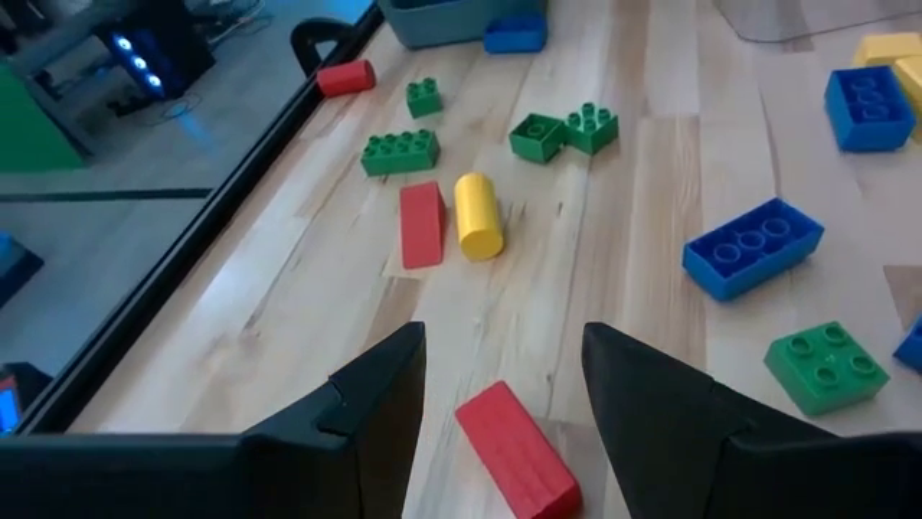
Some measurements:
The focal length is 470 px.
to point at the red block how must the gripper move in left right and up down
Answer in centimeters. 1.3 cm to the right and 9.4 cm down to line up with the red block.
how much further does the gripper need to advance to be level with the red block
Answer in centimeters. Approximately 7.2 cm.
